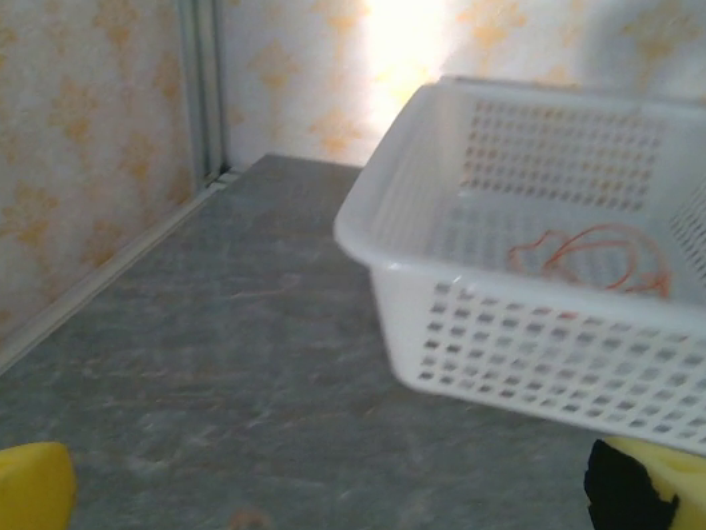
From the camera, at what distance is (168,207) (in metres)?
0.564

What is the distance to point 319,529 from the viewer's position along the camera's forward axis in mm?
224

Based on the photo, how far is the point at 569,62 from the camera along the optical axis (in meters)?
0.497

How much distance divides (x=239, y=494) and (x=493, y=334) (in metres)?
0.135

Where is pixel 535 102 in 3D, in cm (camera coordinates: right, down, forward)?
(16.4, -14.7, 48.4)

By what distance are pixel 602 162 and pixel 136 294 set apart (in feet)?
1.353

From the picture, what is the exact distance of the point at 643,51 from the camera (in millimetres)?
479

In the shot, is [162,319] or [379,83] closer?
[162,319]

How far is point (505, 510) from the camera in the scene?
0.239 meters

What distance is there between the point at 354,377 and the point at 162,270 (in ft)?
0.587

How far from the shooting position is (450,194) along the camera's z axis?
0.509m

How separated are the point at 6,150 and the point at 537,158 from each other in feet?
1.440

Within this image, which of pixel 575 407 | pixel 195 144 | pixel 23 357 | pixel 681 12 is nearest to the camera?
pixel 575 407

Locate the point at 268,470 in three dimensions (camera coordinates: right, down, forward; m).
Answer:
(-0.040, 0.098, 0.247)

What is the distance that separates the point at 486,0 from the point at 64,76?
370 millimetres

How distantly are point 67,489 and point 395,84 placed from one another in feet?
1.690

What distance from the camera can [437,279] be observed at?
0.211 metres

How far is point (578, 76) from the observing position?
1.645 ft

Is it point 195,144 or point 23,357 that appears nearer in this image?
point 23,357

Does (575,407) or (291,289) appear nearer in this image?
(575,407)

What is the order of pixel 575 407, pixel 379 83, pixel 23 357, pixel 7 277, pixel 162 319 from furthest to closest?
pixel 379 83, pixel 7 277, pixel 162 319, pixel 23 357, pixel 575 407

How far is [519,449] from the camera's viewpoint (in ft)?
0.884

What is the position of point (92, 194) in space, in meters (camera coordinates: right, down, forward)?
(-0.227, -0.062, 0.445)
